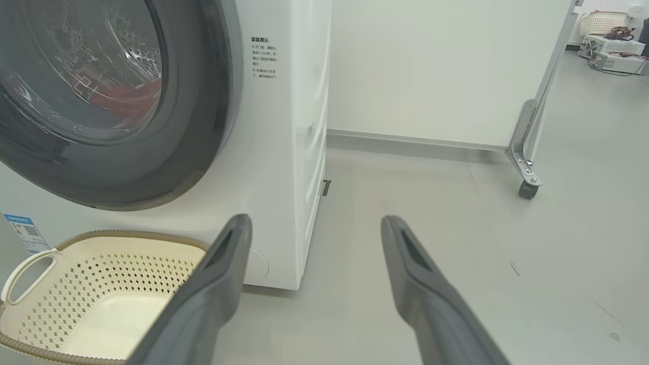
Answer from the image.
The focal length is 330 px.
Q1. Kindly provide the distance between the point at (620, 239) and the point at (646, 139). Use cm. Number only.
A1. 85.3

Q2. Depth to the point at (28, 66), please. Use cm. Number only.
A2. 48.0

Q3. How do the point at (620, 239) and the point at (563, 355) compare, which is closer to the camera?
A3. point at (563, 355)

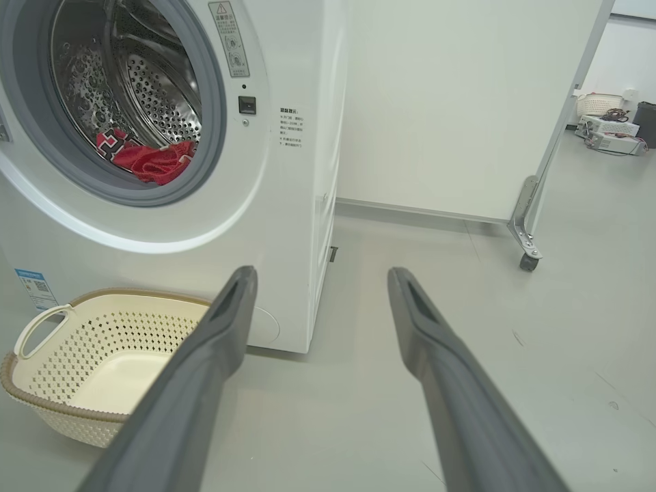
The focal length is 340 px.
Q4. Kindly provide the distance between the point at (327, 47) and the point at (446, 413). Use cm. Number only.
A4. 41.9

Q5. Depth to the point at (327, 47), please. Use cm. Number only.
A5. 39.5

Q6. How do the point at (321, 109) and the point at (152, 352) compare, which is closer to the camera?
A6. point at (321, 109)

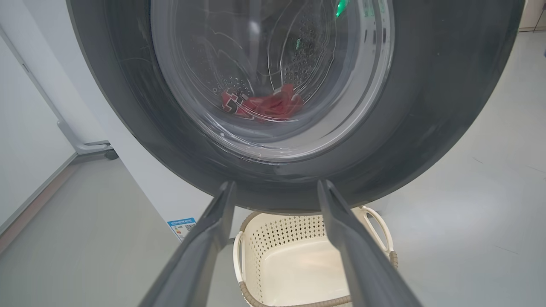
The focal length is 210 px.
Q7. Kindly provide the distance between the point at (67, 40) and the point at (353, 23). Use cm. Number only.
A7. 40.5

Q8. Depth to the point at (257, 132), please. Use cm. Number only.
A8. 39.9

Q9. How do the point at (171, 47) and the point at (213, 84) compare, which is closer to the camera?
A9. point at (171, 47)

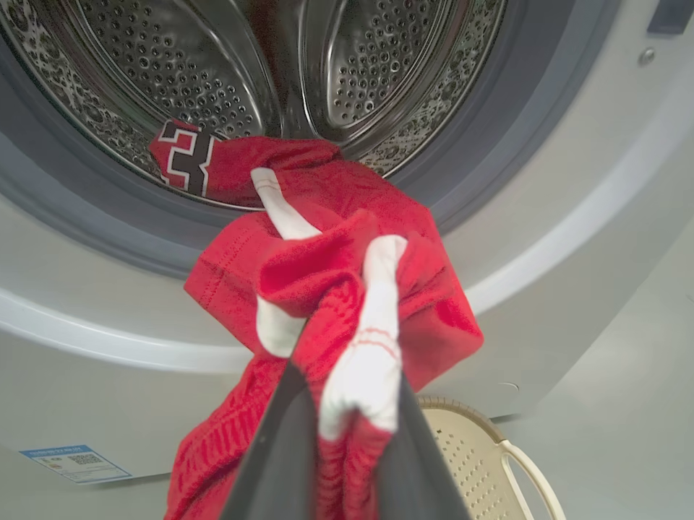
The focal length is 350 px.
Q10. Kindly provide the distance between the point at (172, 297) and the point at (591, 120). Use cm. Number only.
A10. 26.8

Q11. Depth to the point at (653, 66), please. Use cm. Number only.
A11. 17.0

Q12. How do the point at (335, 87) and the point at (591, 120) compare, which is closer to the camera?
A12. point at (591, 120)

